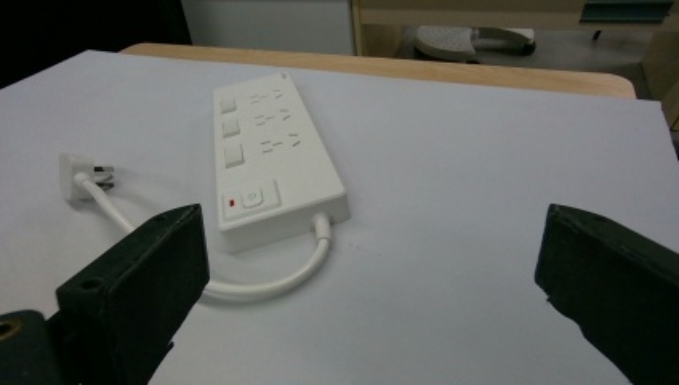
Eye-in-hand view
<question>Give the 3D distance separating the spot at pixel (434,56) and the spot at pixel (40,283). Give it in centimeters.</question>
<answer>181 centimetres</answer>
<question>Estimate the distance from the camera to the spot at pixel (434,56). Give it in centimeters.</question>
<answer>174 centimetres</answer>
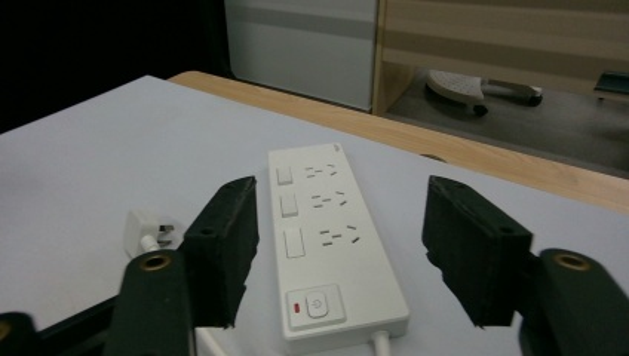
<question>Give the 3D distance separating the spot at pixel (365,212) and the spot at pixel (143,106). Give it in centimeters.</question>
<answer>43 centimetres</answer>
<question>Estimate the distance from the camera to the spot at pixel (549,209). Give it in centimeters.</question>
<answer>31 centimetres</answer>
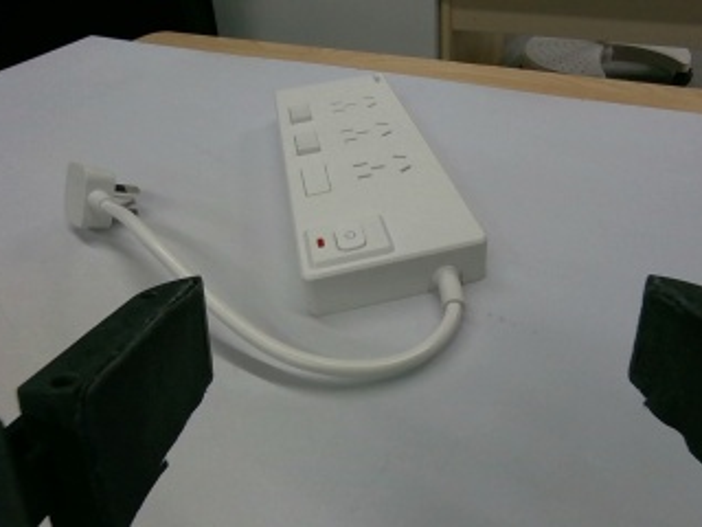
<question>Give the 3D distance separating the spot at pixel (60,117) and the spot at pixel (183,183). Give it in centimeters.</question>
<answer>20 centimetres</answer>
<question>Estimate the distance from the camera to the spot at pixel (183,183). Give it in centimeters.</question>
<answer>33 centimetres</answer>
